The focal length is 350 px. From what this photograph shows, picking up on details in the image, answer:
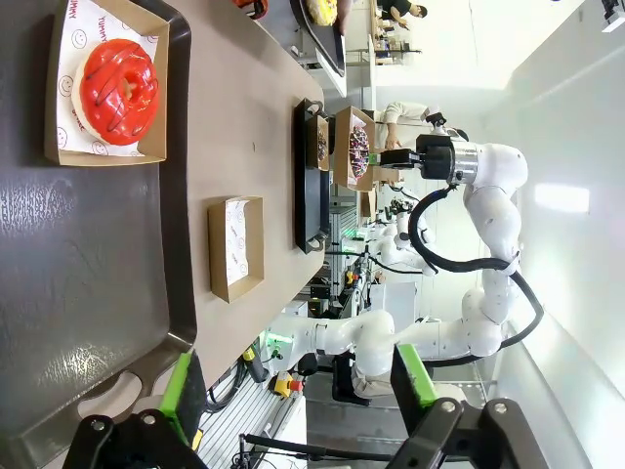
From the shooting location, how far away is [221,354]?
0.525 m

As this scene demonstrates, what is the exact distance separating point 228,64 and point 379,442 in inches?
168.28

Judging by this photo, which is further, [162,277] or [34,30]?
[162,277]

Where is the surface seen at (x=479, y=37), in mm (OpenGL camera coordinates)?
(2189, 2580, -3584)

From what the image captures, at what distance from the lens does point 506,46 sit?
3.461m

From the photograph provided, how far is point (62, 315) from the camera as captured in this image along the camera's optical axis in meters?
0.241

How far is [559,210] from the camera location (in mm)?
2686

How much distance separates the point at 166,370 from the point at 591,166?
3.019 meters

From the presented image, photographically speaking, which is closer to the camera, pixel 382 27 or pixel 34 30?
pixel 34 30

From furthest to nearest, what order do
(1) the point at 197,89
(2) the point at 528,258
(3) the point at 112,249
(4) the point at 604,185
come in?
(2) the point at 528,258 > (4) the point at 604,185 > (1) the point at 197,89 > (3) the point at 112,249

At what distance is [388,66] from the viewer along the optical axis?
415.8 cm

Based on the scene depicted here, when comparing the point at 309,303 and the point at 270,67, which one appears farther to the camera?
the point at 309,303

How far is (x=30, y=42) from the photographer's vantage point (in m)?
0.180

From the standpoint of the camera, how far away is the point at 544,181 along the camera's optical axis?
117.97 inches

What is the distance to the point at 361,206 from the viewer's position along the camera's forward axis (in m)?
2.530

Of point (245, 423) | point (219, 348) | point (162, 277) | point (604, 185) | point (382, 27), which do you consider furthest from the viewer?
point (382, 27)

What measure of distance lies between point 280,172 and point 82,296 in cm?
56.0

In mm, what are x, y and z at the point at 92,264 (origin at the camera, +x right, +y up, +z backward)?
(-191, -20, -277)

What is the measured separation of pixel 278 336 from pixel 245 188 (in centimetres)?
61.4

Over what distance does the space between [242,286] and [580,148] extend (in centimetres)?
300.0

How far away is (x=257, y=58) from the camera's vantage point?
61.4cm

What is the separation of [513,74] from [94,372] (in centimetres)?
479.4

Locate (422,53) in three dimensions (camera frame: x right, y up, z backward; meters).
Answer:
(1.501, 2.426, -3.952)
